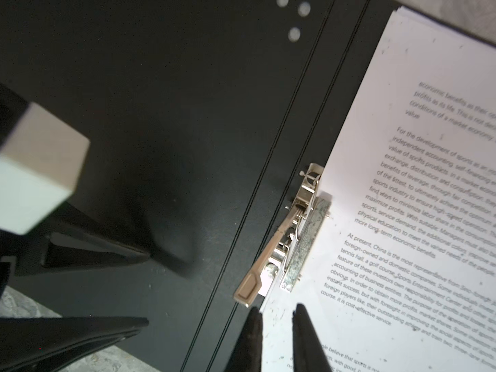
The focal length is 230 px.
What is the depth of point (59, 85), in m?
0.17
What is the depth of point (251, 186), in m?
0.17
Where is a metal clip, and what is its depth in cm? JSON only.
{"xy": [250, 287], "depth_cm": 11.3}
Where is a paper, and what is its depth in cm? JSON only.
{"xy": [456, 288], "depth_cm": 15.6}
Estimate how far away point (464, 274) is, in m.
0.15
